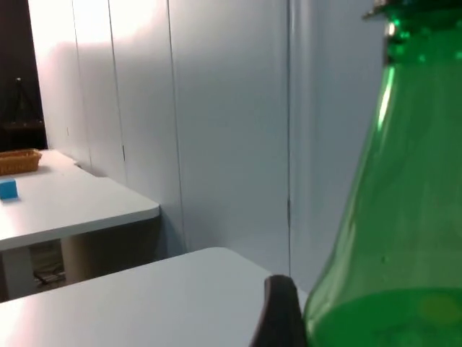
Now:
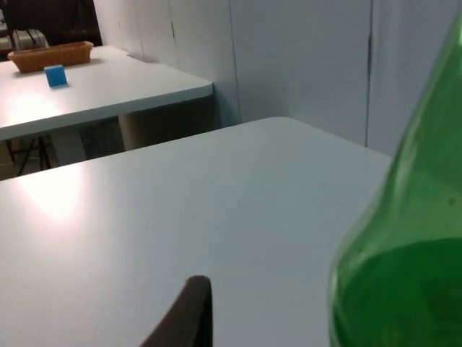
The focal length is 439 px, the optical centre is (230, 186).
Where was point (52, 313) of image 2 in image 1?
out of view
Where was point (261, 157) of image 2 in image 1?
[204, 291]
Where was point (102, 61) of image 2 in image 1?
[50, 170]
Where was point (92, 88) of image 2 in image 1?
[44, 204]
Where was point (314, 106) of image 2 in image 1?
[247, 243]
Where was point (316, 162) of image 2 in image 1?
[249, 297]
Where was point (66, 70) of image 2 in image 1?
[16, 182]
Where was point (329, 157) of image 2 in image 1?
[259, 292]
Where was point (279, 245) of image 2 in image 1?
out of view
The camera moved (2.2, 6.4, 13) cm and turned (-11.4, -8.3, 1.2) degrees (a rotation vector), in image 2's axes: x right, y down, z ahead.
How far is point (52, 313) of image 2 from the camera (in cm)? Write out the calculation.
In image 1: out of view, so can't triangulate
Depth ≈ 33.3 cm
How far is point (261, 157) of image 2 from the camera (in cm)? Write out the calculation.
In image 1: (204, 291)
Lens distortion: small
Corrected for the turn = (204, 291) rotated by (11.4, 8.3, -1.2) degrees = (269, 202)
Parallax in y = 202 - 157 = 45 px
Pixels from centre = 202 - 186 = 16 px
Depth = (focal length * move down - pixels from centre * move ahead) / parallax = (439 * 6.4 - 16 * 13) / 45 = (2809.6 - 208) / 45 = 2601.6 / 45 = 57.8 cm
